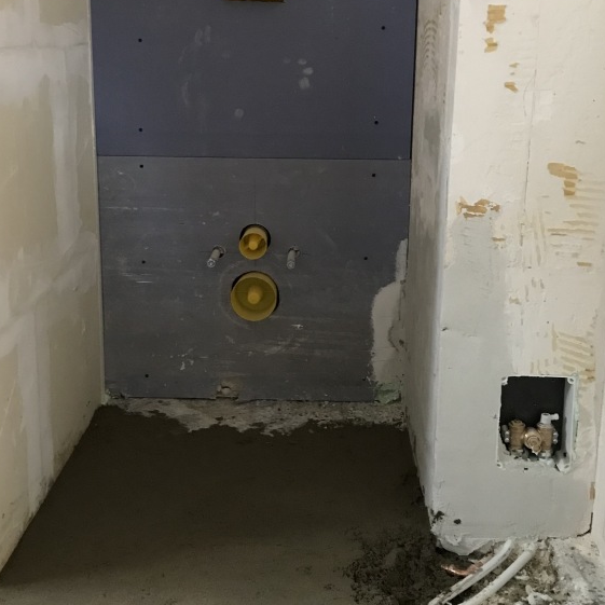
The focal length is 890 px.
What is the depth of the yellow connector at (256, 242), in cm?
207.0
